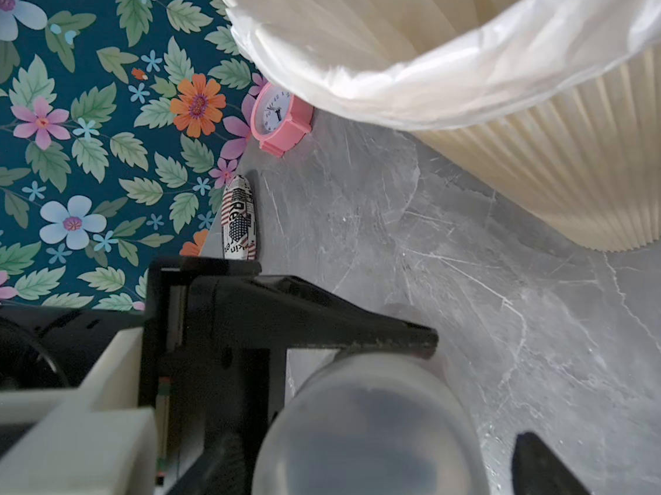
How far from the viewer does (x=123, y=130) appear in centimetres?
66.8

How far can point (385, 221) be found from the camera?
472mm

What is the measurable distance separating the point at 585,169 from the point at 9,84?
70.9 cm

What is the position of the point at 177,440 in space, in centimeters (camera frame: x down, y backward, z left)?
(6.4, -14.8, 5.4)

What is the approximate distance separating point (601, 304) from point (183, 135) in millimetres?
679

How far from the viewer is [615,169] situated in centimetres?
14.3

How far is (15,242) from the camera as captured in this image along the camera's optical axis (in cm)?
65.2

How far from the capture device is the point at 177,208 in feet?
2.53

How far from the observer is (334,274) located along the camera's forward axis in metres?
0.51

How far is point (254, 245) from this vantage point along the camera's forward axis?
0.62 metres

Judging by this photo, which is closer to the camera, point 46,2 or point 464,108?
point 464,108

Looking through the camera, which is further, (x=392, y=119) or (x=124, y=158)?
(x=124, y=158)

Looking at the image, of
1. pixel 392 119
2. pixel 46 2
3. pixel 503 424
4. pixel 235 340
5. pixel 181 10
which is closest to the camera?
pixel 392 119

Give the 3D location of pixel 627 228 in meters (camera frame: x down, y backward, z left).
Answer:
(-0.011, -0.233, -0.189)

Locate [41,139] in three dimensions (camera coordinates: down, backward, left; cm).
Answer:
(-15.1, -61.5, 42.2)

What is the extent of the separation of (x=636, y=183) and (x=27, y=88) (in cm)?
72.3

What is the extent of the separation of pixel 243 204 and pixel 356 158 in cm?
21.2

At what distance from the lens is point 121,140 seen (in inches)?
26.45

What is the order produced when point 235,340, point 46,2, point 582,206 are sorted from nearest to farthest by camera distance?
point 235,340
point 582,206
point 46,2

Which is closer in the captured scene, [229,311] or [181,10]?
[229,311]

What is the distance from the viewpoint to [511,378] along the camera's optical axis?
0.34 metres

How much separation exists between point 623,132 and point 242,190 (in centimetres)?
58.1

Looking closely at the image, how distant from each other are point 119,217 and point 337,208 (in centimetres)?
42.0
